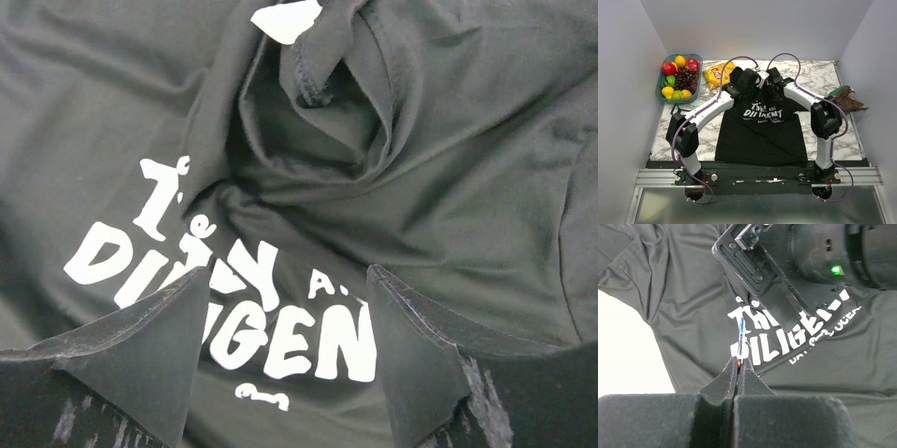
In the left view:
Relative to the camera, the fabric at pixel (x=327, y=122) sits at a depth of 16.8 cm.
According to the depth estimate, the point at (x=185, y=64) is 17.5 cm from the camera.
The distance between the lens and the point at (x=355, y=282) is 20.5 cm.
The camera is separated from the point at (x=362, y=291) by 20.6 cm.
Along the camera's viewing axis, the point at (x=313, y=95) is 15.6 cm out.
